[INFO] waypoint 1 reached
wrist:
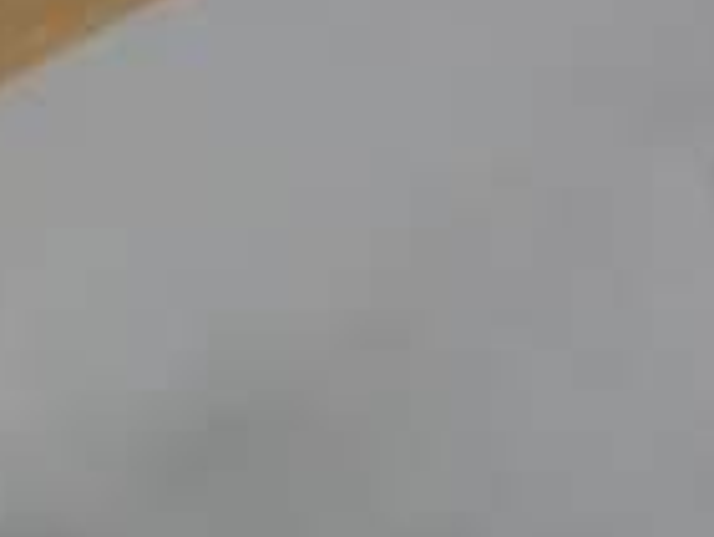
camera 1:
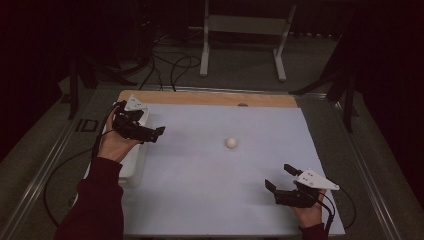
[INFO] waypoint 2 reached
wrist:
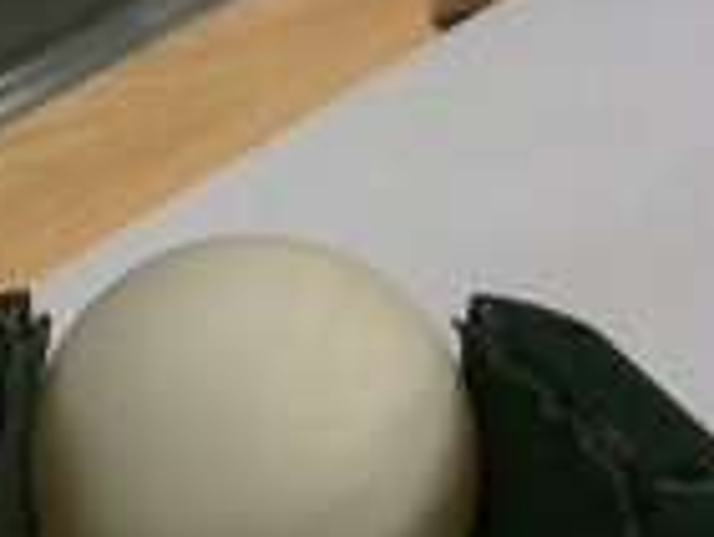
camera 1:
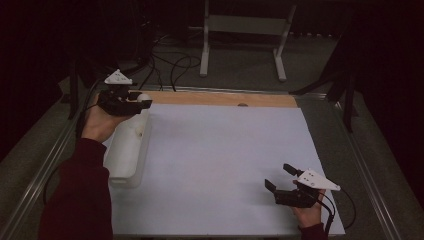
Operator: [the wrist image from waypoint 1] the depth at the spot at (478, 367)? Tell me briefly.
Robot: It's roughly 31.1cm from the lens.
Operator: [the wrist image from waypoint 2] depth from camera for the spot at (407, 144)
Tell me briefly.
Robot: The depth is 45.5cm.
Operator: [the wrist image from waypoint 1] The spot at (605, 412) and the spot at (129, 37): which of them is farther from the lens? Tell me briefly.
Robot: The spot at (129, 37) is farther.
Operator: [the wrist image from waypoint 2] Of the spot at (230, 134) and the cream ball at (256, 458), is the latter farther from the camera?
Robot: no
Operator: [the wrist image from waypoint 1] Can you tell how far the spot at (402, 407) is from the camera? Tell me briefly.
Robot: It's about 30.1cm away.
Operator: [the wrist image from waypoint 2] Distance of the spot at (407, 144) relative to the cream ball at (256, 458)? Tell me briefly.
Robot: roughly 37.4cm
